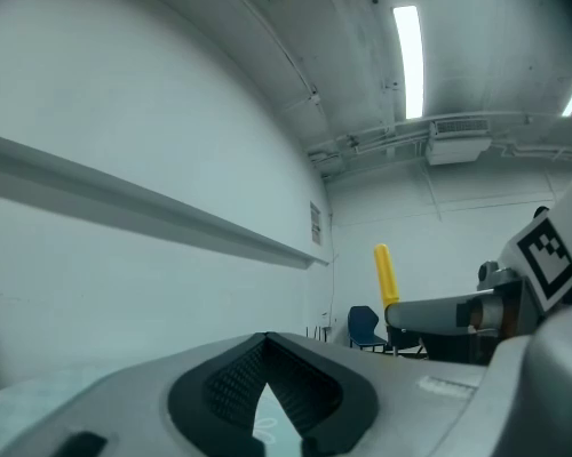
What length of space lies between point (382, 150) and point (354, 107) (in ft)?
3.24

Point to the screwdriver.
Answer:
(384, 273)

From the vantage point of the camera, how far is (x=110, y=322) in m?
0.41

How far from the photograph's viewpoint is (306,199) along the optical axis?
84.45 inches

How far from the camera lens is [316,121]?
2.00m

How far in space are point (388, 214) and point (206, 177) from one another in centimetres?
265.7

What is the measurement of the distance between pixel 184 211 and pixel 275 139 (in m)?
1.26

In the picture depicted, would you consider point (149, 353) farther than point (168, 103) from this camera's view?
No

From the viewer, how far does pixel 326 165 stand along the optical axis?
279.2cm

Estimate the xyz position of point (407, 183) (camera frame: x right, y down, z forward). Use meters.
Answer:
(1.956, -0.755, 2.554)

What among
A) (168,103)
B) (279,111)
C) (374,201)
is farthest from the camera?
(374,201)

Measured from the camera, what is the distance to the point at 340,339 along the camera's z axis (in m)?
2.30

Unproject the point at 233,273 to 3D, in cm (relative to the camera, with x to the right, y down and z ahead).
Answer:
(-35.3, 30.8, 111.1)

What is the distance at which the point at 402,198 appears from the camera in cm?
254.6

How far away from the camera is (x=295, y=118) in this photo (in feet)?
6.37

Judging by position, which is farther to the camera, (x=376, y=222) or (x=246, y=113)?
(x=376, y=222)

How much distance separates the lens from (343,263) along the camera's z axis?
2.67m

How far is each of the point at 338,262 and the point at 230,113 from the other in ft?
7.97
